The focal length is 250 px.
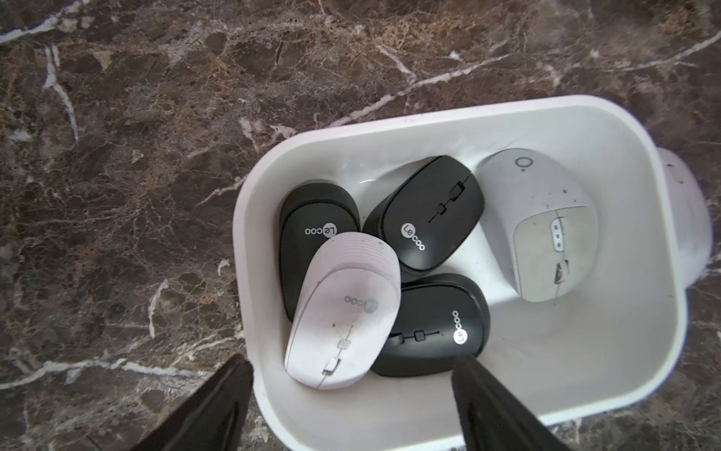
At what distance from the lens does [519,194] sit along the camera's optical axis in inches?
6.85

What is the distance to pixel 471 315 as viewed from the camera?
167mm

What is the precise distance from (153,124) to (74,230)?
0.09m

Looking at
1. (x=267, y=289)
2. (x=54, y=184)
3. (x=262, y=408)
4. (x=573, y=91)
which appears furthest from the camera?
(x=573, y=91)

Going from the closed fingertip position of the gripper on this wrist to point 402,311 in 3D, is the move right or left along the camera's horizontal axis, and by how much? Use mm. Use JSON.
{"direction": "right", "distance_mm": 33}

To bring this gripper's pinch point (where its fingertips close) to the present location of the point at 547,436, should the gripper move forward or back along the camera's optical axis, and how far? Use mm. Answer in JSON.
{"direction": "back", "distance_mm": 34}

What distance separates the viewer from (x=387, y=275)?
0.14 metres

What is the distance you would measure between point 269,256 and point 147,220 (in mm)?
109

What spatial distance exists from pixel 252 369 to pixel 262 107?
173 mm

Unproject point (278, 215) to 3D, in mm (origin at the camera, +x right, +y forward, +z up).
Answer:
(-52, 175, 6)

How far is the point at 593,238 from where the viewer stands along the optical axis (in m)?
0.17

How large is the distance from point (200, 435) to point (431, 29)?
0.869 feet

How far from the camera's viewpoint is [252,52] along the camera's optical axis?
0.646 feet

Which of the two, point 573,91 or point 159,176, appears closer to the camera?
point 159,176

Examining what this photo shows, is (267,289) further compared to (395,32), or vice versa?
(395,32)

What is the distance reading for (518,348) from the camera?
191 millimetres

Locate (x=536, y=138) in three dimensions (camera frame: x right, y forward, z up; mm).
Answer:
(126, 172, 55)

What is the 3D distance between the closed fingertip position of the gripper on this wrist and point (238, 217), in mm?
86

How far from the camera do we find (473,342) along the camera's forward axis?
16.6cm

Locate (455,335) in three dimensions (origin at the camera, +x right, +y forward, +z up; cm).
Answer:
(6.7, 16.5, -6.8)

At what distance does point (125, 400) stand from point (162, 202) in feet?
0.45

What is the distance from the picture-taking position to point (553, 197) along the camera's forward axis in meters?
0.17

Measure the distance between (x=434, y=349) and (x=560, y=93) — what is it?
220mm

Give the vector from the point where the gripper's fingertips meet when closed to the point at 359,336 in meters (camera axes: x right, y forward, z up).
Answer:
(0.004, 0.046, -0.008)

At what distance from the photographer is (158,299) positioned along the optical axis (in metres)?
0.19

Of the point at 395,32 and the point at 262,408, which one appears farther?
the point at 395,32

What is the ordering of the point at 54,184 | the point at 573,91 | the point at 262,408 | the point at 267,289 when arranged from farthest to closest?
the point at 573,91, the point at 54,184, the point at 267,289, the point at 262,408
